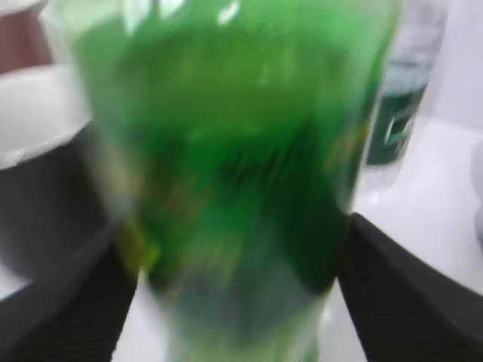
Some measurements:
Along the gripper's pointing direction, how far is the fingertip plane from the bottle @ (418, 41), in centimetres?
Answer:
Around 7.5 cm
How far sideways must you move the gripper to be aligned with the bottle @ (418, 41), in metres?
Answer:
Right 0.082 m
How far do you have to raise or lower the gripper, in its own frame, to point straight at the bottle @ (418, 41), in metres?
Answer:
Up 0.055 m
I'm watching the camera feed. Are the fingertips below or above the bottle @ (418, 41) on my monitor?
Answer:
Below
